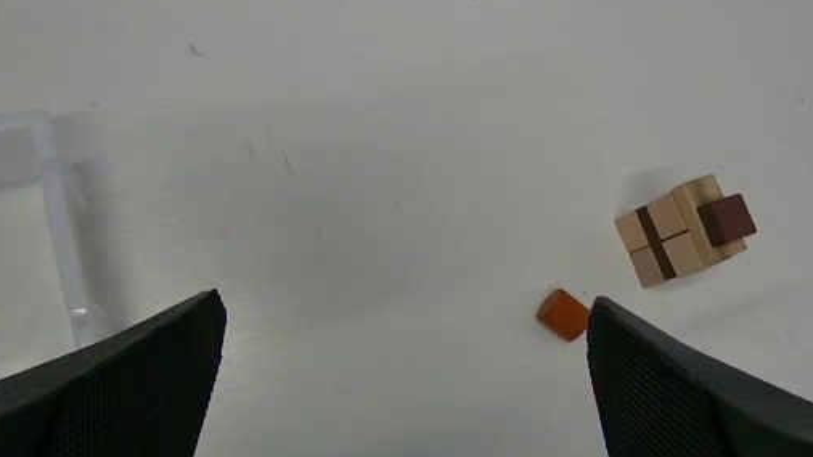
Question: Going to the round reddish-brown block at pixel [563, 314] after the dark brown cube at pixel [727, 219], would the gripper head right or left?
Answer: left

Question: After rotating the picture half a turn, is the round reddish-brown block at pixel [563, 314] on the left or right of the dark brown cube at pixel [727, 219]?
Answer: right

